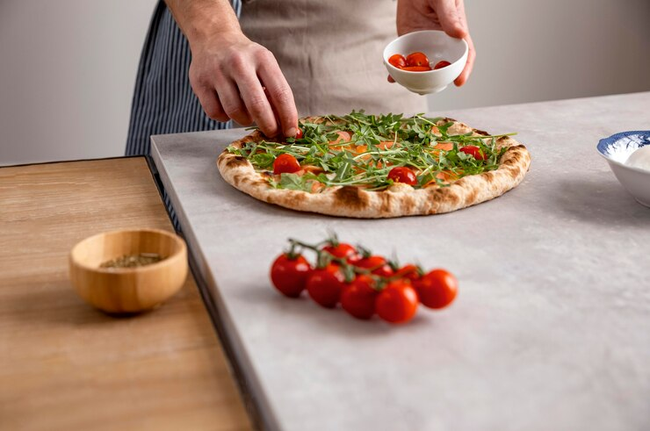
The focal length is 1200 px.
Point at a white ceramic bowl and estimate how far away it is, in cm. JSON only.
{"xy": [435, 55], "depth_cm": 142.5}
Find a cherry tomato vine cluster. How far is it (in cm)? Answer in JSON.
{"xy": [360, 281], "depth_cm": 91.3}
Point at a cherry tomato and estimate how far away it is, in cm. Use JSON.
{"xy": [397, 302], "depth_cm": 89.4}
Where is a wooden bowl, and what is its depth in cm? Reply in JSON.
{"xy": [128, 278], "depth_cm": 92.4}
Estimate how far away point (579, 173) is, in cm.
126.5
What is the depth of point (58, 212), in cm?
118.9
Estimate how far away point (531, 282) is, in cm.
98.9
